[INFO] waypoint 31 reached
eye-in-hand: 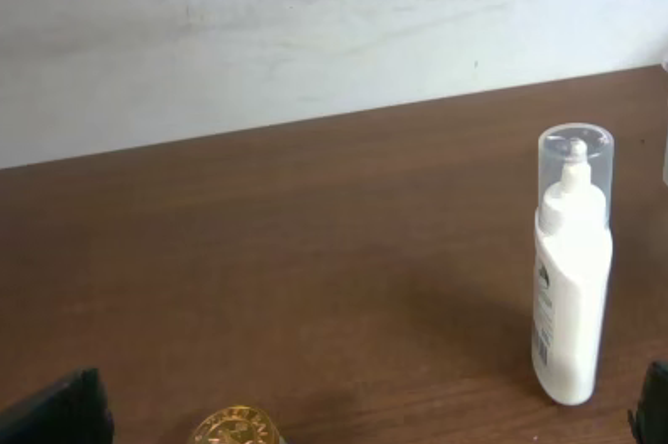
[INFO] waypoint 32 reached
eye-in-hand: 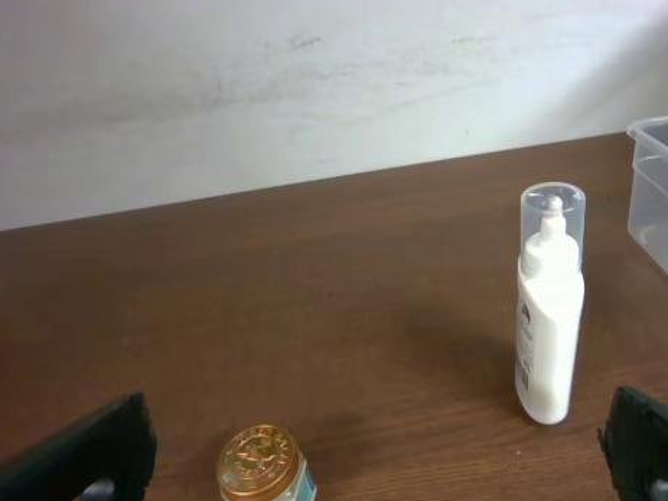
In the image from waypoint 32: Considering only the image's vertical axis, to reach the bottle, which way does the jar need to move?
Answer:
up
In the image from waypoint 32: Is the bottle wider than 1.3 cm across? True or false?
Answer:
true
